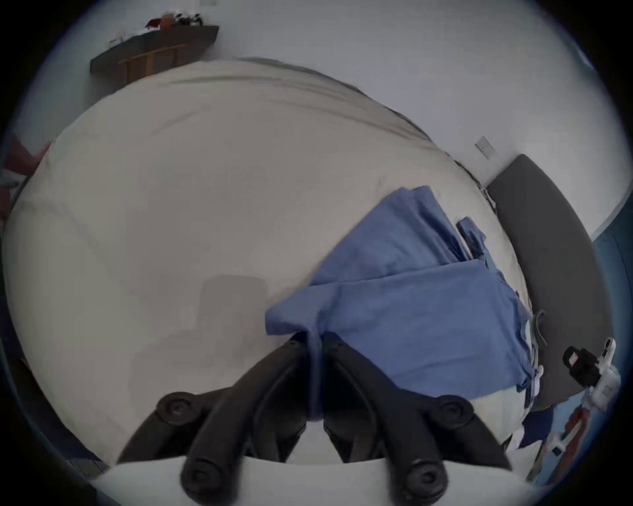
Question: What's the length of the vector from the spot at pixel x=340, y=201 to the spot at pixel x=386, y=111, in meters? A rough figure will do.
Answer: Roughly 0.96 meters

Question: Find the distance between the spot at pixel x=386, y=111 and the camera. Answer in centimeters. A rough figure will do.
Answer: Roughly 77 centimeters

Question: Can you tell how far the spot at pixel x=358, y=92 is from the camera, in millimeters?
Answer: Roughly 813 millimeters

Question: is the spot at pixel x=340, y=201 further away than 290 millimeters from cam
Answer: No

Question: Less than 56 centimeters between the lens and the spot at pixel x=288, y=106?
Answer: Yes

